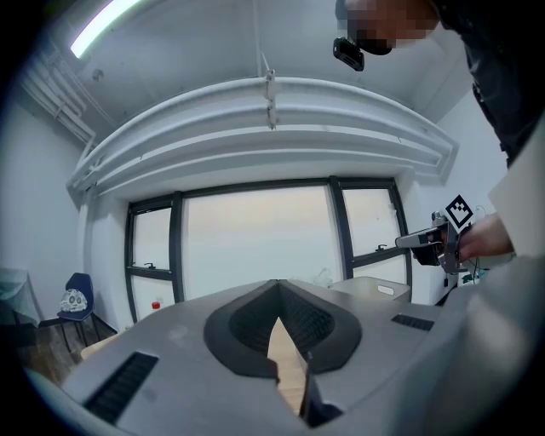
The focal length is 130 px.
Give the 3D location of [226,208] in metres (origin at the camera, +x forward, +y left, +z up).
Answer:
(1.223, 0.469, 0.089)

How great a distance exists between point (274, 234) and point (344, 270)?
73.1 cm

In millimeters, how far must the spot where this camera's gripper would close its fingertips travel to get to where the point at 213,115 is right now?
1019

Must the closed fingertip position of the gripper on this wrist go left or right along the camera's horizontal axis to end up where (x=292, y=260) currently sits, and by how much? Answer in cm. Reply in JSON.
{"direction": "right", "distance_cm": 16.0}

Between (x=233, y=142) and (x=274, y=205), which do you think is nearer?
(x=233, y=142)

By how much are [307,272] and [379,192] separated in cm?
121.7

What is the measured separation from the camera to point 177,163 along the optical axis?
3.210 ft

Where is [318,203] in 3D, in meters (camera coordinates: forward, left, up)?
(1.245, -0.450, 0.133)

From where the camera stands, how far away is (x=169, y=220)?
1133mm

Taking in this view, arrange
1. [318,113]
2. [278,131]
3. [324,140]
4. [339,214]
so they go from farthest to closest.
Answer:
[339,214], [324,140], [278,131], [318,113]

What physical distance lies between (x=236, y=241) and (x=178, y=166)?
2.893 feet

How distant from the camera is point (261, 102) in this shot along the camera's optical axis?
656 mm

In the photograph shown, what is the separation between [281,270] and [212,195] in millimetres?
1003

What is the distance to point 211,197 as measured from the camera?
4.087ft

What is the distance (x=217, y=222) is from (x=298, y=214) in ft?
2.576

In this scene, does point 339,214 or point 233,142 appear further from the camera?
point 339,214

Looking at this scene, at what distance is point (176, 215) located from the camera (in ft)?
3.736

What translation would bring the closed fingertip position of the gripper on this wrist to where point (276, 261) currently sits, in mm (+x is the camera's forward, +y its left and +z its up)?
(1008, -14, -347)

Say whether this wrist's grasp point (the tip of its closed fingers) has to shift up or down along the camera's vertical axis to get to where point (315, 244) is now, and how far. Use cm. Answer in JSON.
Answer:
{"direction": "down", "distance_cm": 20.4}

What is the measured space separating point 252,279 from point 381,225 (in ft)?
4.756

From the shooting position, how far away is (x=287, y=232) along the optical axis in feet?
3.868

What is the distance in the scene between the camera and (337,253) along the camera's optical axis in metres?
1.139

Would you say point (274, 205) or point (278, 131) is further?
point (274, 205)

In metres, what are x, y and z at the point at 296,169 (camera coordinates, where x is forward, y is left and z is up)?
(1.067, -0.198, 0.418)

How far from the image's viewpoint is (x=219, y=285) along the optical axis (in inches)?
41.73

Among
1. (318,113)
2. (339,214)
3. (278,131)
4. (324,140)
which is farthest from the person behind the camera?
(339,214)

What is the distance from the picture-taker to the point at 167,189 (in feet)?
3.595
